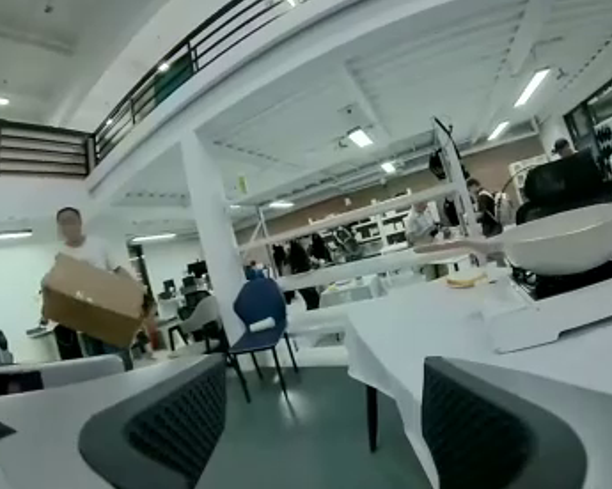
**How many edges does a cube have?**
12 edges

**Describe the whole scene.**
Two dark gripper fingers frame the bottom of a tilted view of a large white room with a mezzanine and railing above. A light-coloured pan sits on a white appliance on a covered table at the right, and a blue chair stands near the middle. A person holds a cardboard box at the left, while other people and shelves are visible in the background.

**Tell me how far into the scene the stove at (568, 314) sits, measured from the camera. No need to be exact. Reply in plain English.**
About 0.4 meters from the camera.

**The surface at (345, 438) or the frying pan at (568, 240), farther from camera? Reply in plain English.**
That would be the surface at (345, 438).

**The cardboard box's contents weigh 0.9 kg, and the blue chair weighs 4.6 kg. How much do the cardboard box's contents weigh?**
0.9 kg

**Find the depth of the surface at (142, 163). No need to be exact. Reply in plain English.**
Approximately 2.9 meters.

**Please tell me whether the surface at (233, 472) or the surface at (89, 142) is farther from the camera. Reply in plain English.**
I think the surface at (89, 142).

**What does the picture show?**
A tilted wide-angle view of a busy indoor workspace, with a pan on a white table at the right and a person carrying a cardboard box at the left.

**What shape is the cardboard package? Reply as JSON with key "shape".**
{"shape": "box"}

